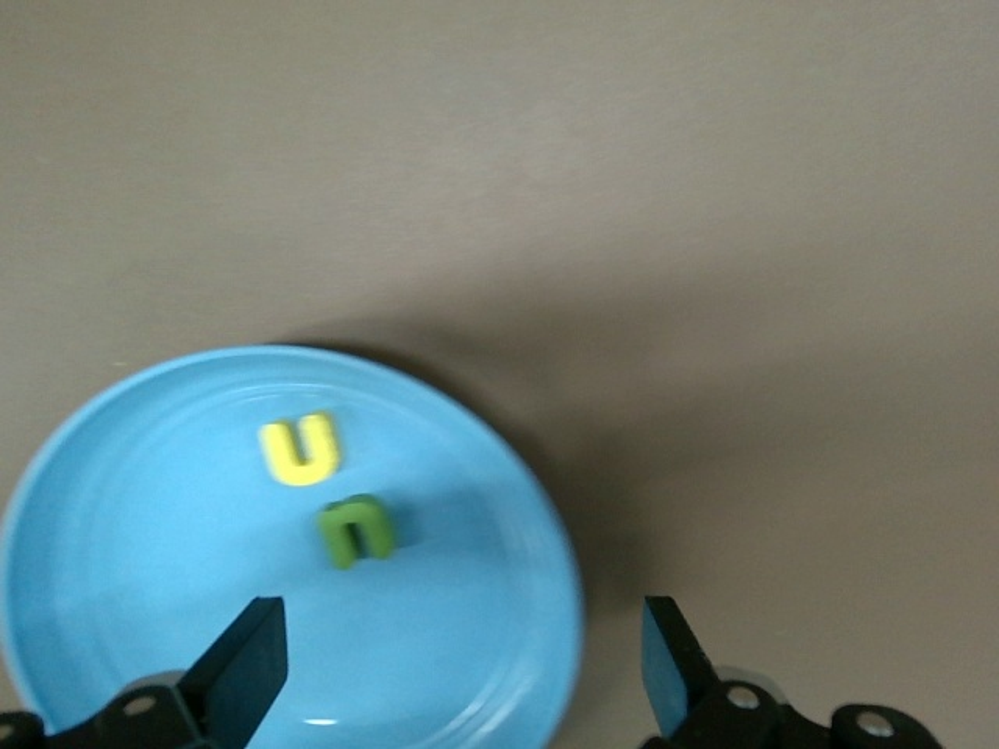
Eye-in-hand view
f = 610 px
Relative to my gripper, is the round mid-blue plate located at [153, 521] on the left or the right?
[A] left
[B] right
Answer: A
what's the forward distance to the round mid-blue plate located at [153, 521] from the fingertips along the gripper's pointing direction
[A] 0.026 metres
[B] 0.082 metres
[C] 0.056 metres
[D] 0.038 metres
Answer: C
